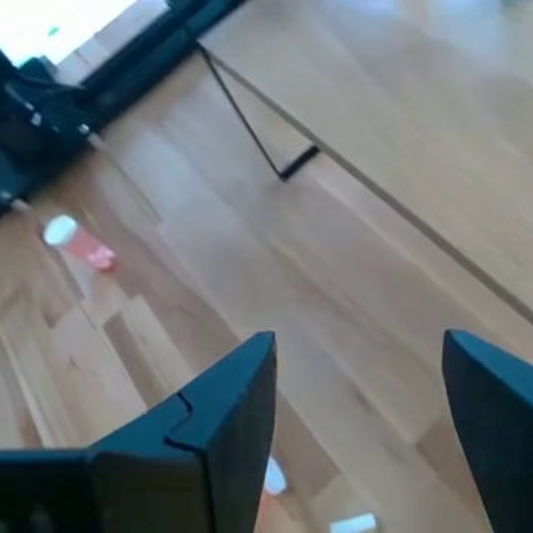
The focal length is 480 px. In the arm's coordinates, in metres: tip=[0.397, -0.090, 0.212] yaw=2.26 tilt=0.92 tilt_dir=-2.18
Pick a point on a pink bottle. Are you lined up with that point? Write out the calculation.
Pink bottle: at (64, 234)
Where the gripper would land if lowered vertically: (458, 464)
Error right in the picture: about -0.286 m
Error up in the picture: about 0.178 m
Picture right, in the arm's axes = (cos(yaw), sin(yaw)) = (cos(2.26), sin(2.26)) = (-0.636, 0.772)
Picture up, in the arm's axes = (-sin(yaw), cos(yaw)) = (-0.772, -0.636)
Move = error right * picture right + error up * picture up = -0.286 * (-0.636, 0.772) + 0.178 * (-0.772, -0.636) = (0.044, -0.334) m
New position = tip + move = (0.397, -0.090) + (0.044, -0.334) = (0.441, -0.424) m
Distance to move = sqrt(0.044^2 + (-0.334)^2) = 0.337 m
Lined up (within 0.02 m)? 0.337 >= 0.02, so no
